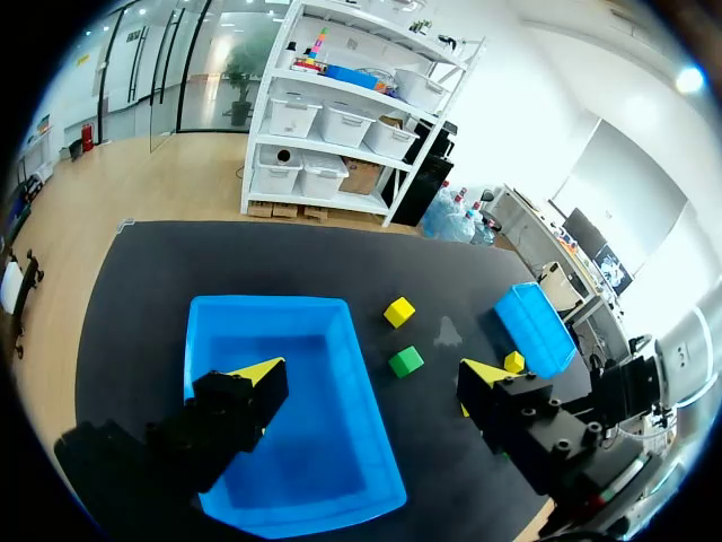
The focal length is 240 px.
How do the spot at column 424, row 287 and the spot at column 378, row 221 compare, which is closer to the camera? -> That would be the spot at column 424, row 287.
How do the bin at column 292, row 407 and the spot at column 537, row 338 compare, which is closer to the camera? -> That would be the bin at column 292, row 407.
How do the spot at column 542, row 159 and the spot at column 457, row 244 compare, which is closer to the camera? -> That would be the spot at column 457, row 244.
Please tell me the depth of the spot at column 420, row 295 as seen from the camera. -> The spot at column 420, row 295 sits about 429 mm away.
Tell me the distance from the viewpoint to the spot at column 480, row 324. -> 445 mm or so.
